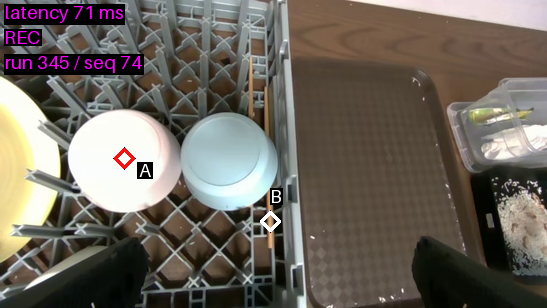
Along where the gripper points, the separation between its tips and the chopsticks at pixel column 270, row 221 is 22.6 cm.
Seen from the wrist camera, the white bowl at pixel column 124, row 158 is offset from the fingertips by 15.7 cm to the left.
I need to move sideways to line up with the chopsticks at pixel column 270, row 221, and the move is 0.6 cm to the left.
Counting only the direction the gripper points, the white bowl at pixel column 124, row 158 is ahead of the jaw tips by 18.5 cm.
